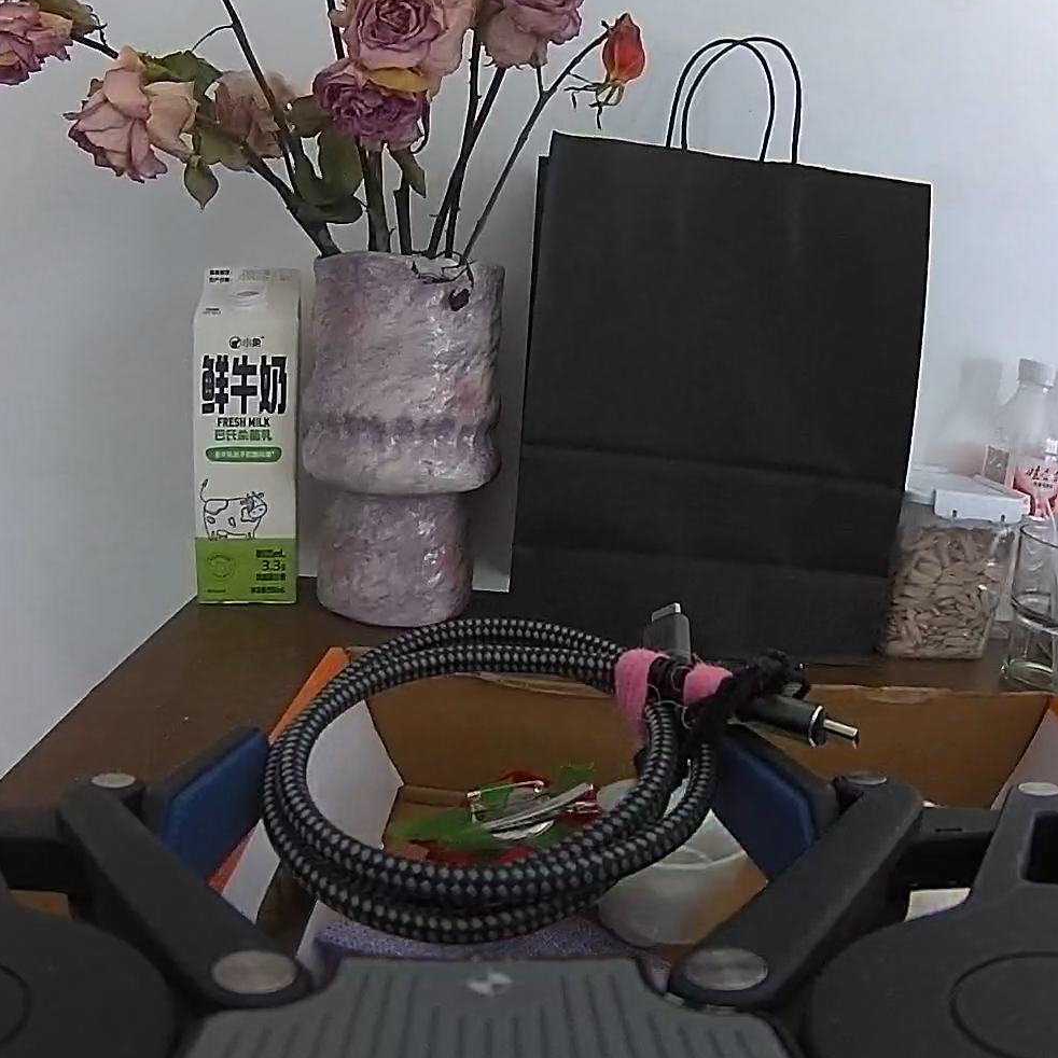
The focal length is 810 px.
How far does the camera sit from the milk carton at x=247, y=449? 52.4 cm.
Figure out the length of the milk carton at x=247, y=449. 23.4 cm.
